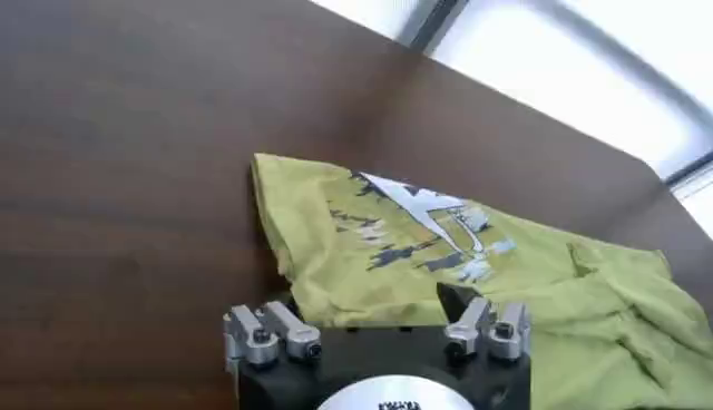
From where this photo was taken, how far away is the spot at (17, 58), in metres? The depth is 0.267 metres.
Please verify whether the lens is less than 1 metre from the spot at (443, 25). yes
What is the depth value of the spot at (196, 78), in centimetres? About 34.0 centimetres from the camera.
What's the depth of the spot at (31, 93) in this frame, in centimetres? That's 25.6 centimetres.
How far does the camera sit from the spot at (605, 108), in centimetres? That's 94.3 centimetres.
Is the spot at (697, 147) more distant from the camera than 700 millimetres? yes
